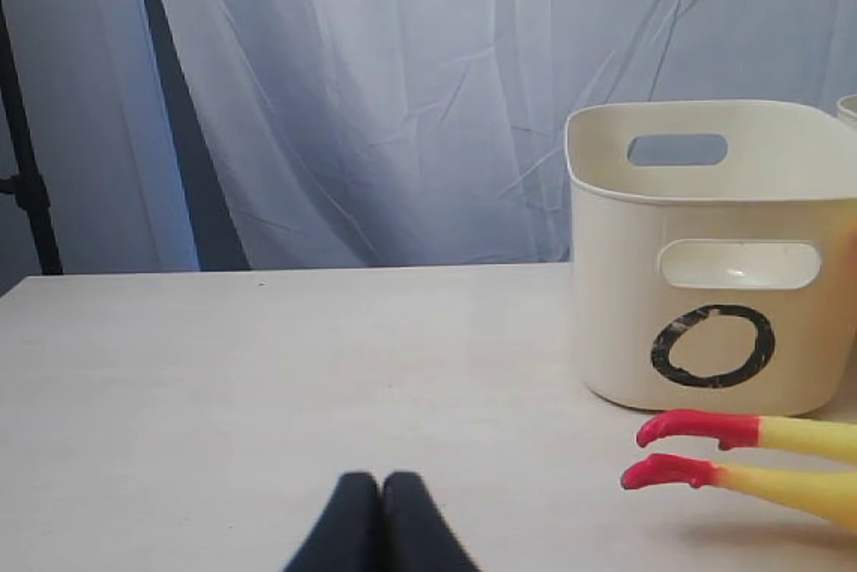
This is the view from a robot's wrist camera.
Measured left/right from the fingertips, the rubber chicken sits 21 cm to the right.
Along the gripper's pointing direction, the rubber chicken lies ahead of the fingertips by 20 cm.
